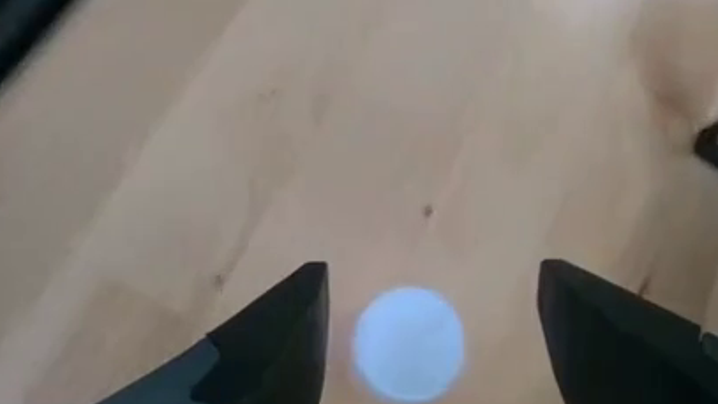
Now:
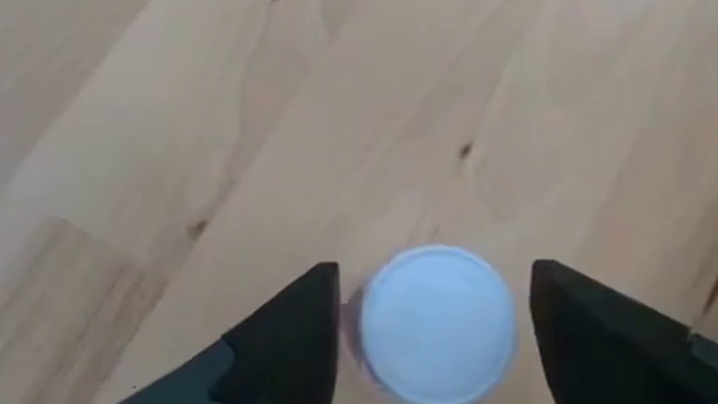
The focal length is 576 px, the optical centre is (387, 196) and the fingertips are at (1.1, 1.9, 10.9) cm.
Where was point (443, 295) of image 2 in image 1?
[410, 324]
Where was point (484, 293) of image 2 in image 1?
[443, 321]
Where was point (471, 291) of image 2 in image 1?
[434, 320]
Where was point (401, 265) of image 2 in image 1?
[380, 303]
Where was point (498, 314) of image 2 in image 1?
[448, 335]
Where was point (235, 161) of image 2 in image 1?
[247, 227]
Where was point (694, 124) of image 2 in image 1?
[609, 180]
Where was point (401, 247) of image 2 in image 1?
[380, 290]
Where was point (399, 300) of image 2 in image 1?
[379, 327]
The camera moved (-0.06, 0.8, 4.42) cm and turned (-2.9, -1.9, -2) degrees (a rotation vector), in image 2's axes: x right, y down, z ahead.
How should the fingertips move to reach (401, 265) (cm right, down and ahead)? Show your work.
Match in image 1: (380, 303)
Lens distortion: small
Without the rotation = (380, 303) rotated by (2.9, 1.9, 2) degrees = (396, 273)
Disparity in y = 273 - 265 = 8 px, too small to triangulate
Depth ≈ 9.2 cm
Right of the camera = (x - centre x) * depth / focal length = (401 - 387) * 9.2 / 576 = 0.2 cm
Down from the camera = (y - centre y) * depth / focal length = (265 - 196) * 9.2 / 576 = 1.1 cm
From the fingertips = (right, down, depth) - fingertips = (0.2, 1.1, 9.2) - (1.1, 1.9, 10.9) = (-0.9, -0.8, -1.7) cm
Between the fingers? maybe
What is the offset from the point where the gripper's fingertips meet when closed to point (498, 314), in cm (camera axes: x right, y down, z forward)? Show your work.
Match in image 1: (448, 335)
Lens distortion: small
Without the rotation = (448, 335) rotated by (2.9, 1.9, 2) degrees = (462, 307)
Disparity in x = 462 - 498 = -36 px
Pixels from centre = 462 - 387 = 75 px
Depth = (focal length * move right - pixels from centre * move ahead) / disparity = (576 * (-0.06) - 75 * 4.42) / (-36) = (-34.56 - 331.5) / (-36) = -366.06 / (-36) = 10.2 cm
Right of the camera = (x - centre x) * depth / focal length = (498 - 387) * 10.2 / 576 = 2.0 cm
Down from the camera = (y - centre y) * depth / focal length = (314 - 196) * 10.2 / 576 = 2.1 cm
From the fingertips = (right, down, depth) - fingertips = (2.0, 2.1, 10.2) - (1.1, 1.9, 10.9) = (0.9, 0.2, -0.7) cm
Between the fingers? yes
